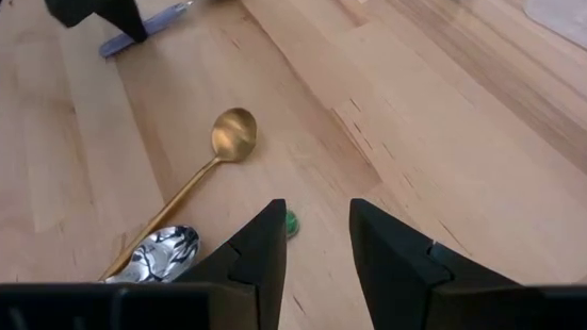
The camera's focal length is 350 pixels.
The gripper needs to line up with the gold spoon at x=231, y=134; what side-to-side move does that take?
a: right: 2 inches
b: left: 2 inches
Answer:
b
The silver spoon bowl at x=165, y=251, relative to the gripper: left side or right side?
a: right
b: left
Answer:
b
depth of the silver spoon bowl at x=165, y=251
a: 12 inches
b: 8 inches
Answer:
b
